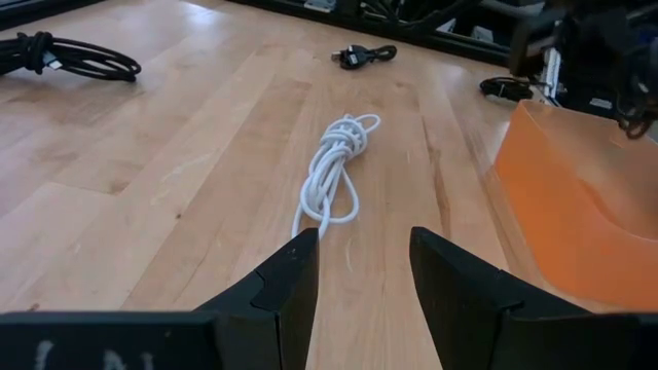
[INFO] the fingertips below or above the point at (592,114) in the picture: below
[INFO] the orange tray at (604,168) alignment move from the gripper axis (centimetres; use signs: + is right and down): [+26, +4]
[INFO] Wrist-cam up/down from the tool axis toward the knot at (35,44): up
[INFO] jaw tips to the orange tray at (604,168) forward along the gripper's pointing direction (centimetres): 22
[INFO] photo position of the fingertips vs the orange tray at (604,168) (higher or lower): lower
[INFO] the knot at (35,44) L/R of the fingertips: left
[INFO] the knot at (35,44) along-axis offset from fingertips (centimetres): 21
